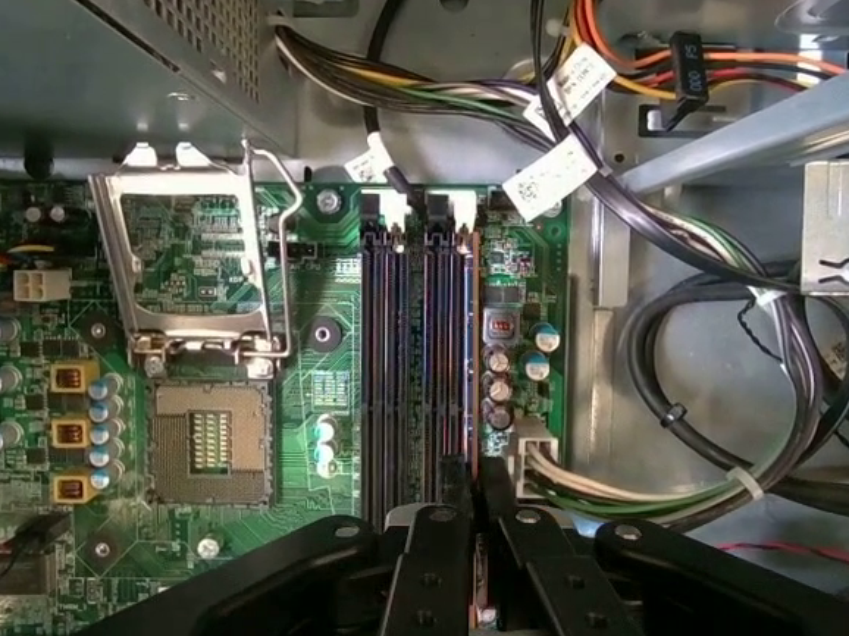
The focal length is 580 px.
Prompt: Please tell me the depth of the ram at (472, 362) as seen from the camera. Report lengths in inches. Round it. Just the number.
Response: 7

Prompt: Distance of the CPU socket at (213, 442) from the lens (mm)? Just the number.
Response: 193

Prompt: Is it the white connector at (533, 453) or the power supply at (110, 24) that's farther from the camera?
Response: white connector

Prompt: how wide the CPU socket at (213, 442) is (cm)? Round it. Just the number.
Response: 4

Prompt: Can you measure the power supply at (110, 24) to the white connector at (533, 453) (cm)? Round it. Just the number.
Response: 14

